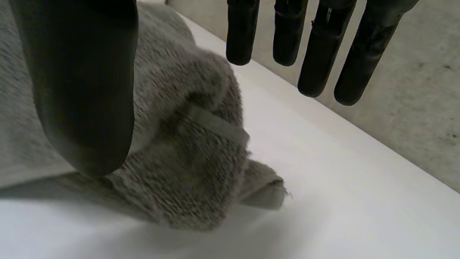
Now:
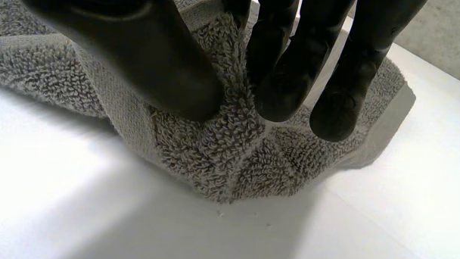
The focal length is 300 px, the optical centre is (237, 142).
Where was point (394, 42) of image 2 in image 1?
[453, 190]
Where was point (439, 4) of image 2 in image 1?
out of view
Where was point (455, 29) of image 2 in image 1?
out of view
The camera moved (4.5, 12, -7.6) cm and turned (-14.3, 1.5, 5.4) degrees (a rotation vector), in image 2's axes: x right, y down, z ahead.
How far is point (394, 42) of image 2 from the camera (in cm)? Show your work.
In image 1: (453, 190)
Lens distortion: small
Corrected for the turn = (453, 190) rotated by (14.3, -1.5, -5.4) degrees = (441, 95)
Shift in y = 95 - 42 = 53 px
Pixels from centre = 95 - 142 = -47 px
Depth = (focal length × move down - pixels from centre × move ahead) / shift = (300 × 12 - (-47) × (-7.6)) / 53 = (3600 - 357.2) / 53 = 3242.8 / 53 = 61.2 cm
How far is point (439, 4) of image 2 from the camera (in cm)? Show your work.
In image 1: out of view, so can't triangulate
Estimated depth ≈ 54.1 cm
